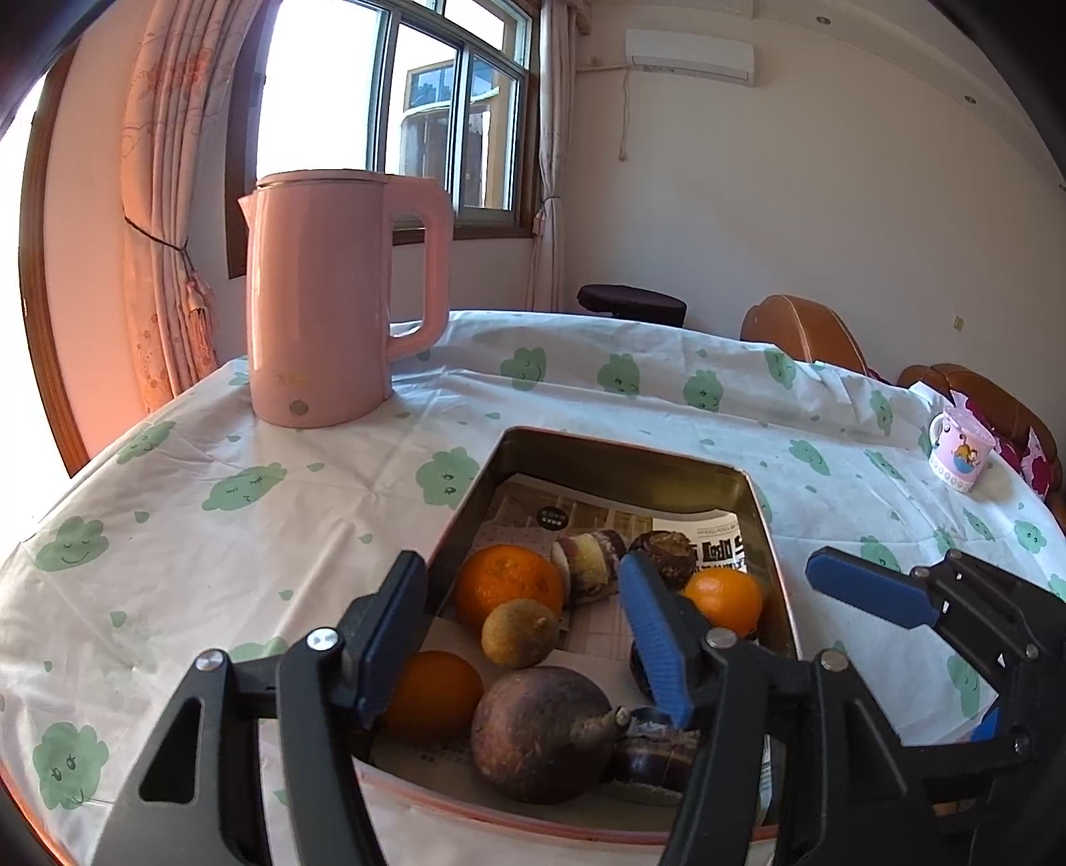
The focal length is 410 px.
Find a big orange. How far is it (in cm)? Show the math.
Position in the image: (501, 572)
Edge pixels: (453, 602), (556, 570)
Apparent span = √((556 − 453)² + (602 − 570)²) = 108 px
True span ≈ 4.4 cm
Depth = focal length × true span ÷ apparent span = 410 × 4.4 ÷ 108 = 16.7 cm
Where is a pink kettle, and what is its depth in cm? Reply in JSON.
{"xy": [320, 230], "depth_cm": 24.6}
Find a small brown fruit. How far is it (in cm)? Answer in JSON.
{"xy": [520, 633], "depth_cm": 12.4}
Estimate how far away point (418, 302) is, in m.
1.457
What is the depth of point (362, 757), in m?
0.107
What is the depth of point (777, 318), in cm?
138.1
